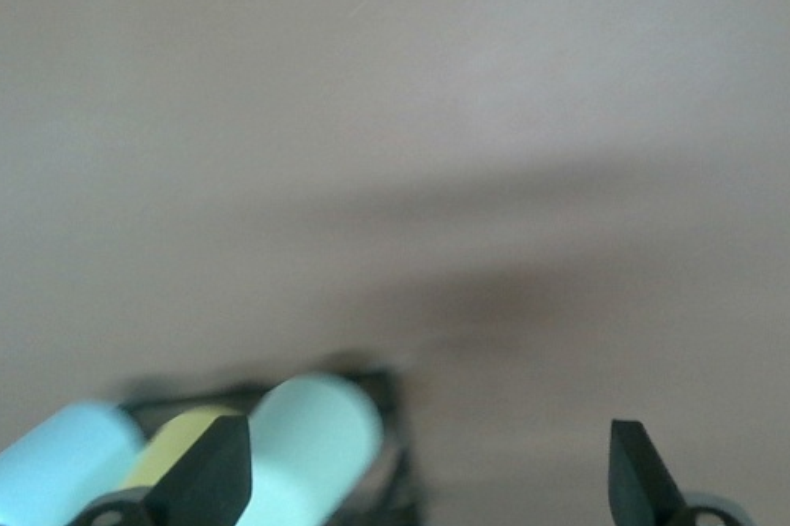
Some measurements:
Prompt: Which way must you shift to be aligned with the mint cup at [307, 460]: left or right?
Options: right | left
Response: left

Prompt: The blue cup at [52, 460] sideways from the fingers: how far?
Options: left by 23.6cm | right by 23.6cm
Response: left by 23.6cm

